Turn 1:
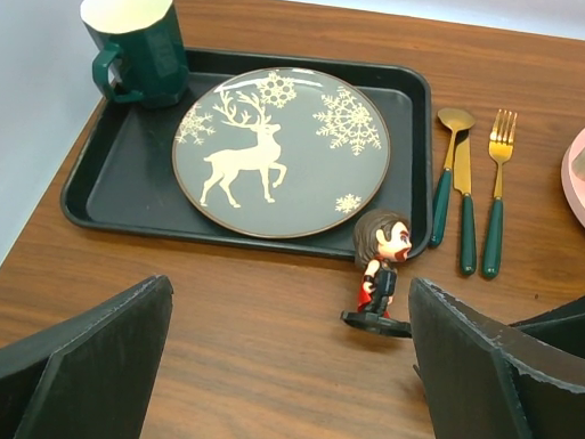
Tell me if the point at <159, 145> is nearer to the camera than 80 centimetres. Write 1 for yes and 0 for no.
1
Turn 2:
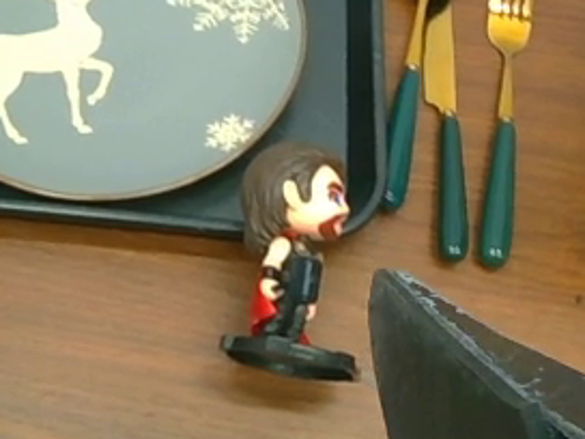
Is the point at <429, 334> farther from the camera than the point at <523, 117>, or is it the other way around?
The point at <523, 117>
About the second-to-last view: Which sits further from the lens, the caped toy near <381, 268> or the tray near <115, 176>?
The tray
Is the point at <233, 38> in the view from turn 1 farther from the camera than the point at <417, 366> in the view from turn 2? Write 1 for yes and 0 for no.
1
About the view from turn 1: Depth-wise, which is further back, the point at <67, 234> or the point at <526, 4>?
The point at <526, 4>
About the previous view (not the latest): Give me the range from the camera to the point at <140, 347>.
12 centimetres
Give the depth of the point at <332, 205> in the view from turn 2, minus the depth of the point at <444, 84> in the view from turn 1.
-15 centimetres
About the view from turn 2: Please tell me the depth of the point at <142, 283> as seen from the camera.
39 centimetres
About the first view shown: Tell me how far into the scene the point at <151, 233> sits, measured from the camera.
40 centimetres
